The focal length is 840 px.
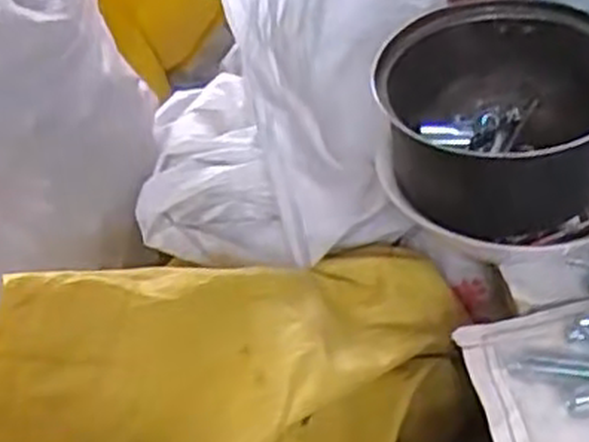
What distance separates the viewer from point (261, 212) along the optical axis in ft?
2.226

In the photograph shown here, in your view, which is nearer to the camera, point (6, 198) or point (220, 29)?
point (6, 198)

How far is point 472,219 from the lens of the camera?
0.550m

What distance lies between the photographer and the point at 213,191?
25.74 inches

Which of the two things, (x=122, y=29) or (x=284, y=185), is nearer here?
(x=284, y=185)

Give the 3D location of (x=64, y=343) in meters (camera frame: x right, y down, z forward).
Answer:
(-0.127, 0.067, 0.471)

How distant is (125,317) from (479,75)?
0.350 meters

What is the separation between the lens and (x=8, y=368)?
1.534 ft

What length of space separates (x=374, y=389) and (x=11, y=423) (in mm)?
223

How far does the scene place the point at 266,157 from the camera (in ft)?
2.150

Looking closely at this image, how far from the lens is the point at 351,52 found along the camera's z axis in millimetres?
720

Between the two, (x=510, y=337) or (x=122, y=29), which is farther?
(x=122, y=29)

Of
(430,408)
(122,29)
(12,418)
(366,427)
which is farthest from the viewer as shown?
(122,29)

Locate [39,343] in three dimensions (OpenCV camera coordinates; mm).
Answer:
(-139, 67, 468)

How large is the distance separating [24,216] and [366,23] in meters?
0.321

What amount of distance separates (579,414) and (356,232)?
0.289 m

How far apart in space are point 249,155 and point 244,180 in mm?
24

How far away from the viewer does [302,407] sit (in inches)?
20.60

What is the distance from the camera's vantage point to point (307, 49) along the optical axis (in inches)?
27.42

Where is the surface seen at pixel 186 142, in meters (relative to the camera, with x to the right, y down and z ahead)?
(-0.085, -0.063, 0.674)

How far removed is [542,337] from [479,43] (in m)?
0.234

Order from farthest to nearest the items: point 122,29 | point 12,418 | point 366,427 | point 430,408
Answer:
point 122,29 > point 430,408 > point 366,427 > point 12,418

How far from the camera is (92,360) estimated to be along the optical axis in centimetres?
47.8
